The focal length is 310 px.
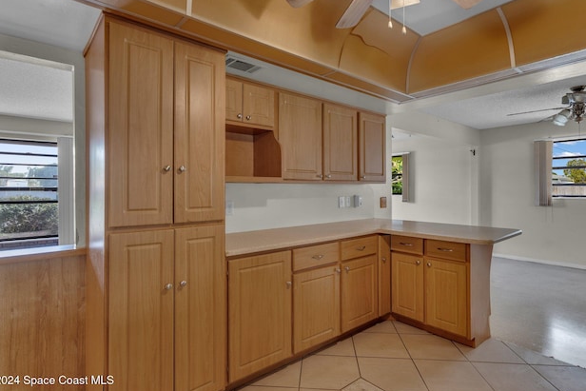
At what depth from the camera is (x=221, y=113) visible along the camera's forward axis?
1889 millimetres

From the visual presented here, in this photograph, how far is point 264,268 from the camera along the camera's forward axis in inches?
81.7

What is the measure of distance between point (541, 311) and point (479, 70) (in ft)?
8.64

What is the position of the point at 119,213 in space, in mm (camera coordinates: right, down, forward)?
(-875, 91, 1538)

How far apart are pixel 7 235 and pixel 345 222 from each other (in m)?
5.30

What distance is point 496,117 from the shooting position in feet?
16.7

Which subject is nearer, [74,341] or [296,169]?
[74,341]

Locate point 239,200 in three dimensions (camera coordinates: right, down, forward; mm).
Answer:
(-453, 40, 2582)

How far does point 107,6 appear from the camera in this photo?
57.7 inches

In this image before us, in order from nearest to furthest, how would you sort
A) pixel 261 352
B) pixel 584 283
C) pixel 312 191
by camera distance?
1. pixel 261 352
2. pixel 312 191
3. pixel 584 283

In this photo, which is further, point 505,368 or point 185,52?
point 505,368

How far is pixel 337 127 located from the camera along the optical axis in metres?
3.00

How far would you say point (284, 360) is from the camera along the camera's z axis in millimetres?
2220

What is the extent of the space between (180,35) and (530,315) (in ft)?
13.2

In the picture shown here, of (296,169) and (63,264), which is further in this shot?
(296,169)

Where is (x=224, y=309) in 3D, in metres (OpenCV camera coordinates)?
(-0.42, 0.70, 1.88)

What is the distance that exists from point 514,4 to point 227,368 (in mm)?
3154

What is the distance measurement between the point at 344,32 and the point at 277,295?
201 cm

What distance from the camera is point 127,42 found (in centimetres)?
155

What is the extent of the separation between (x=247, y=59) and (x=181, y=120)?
84 centimetres

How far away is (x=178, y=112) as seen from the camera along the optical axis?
171cm

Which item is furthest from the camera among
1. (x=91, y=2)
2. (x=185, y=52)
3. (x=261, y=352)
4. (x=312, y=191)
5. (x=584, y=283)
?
(x=584, y=283)

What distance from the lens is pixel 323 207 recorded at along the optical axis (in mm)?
3272
